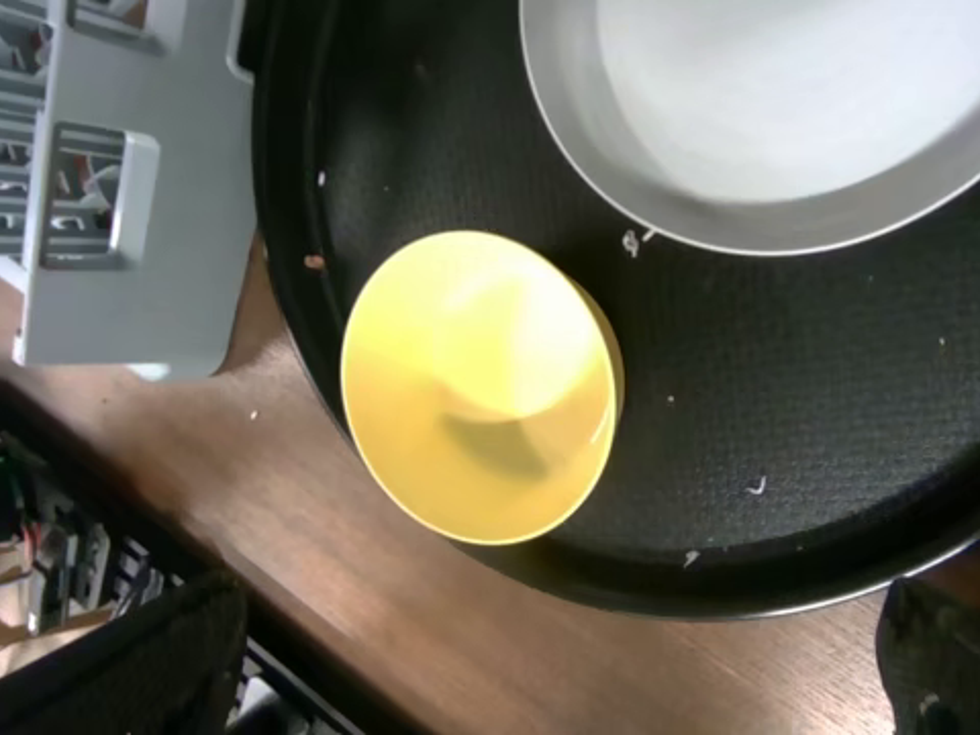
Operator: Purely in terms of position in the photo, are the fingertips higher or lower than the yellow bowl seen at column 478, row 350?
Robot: Lower
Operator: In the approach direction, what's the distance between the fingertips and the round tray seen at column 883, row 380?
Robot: 14.4 centimeters
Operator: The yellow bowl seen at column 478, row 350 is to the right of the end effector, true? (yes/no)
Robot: No
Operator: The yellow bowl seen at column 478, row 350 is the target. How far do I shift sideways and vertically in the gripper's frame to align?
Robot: 3.7 centimeters to the left and 4.7 centimeters down
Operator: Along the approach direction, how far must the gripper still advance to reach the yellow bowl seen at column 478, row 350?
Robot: 20.3 centimeters
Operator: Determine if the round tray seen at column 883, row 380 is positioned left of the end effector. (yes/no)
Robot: No
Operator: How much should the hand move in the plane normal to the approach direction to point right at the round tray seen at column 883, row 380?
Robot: 11.7 centimeters to the right and 3.3 centimeters down
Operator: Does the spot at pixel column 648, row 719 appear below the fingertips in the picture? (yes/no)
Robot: Yes
